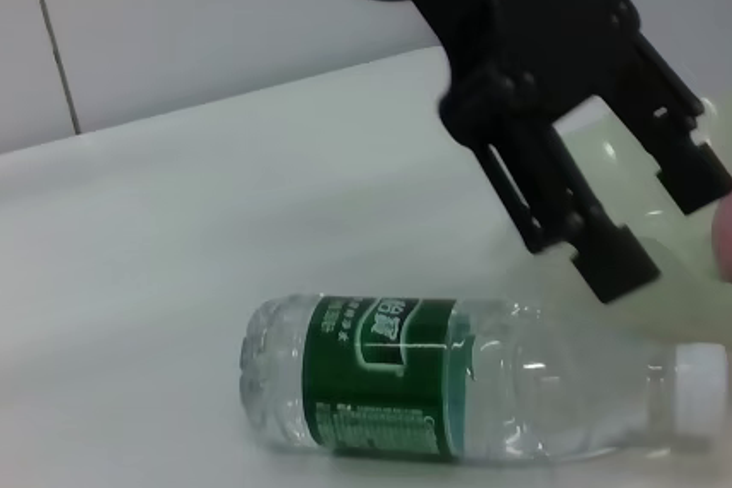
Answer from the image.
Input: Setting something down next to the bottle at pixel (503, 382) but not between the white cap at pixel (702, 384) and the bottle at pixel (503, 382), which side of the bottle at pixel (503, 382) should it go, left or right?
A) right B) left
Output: B)
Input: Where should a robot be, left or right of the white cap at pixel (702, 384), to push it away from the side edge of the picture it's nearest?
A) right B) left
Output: A)
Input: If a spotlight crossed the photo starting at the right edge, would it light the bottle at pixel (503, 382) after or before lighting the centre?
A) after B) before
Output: B)
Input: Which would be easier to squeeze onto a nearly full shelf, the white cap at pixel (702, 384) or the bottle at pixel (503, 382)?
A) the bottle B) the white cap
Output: B)
